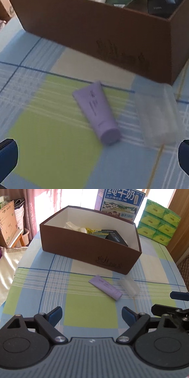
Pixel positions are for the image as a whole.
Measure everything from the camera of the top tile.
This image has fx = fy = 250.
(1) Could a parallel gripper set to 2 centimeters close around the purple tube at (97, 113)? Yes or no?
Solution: no
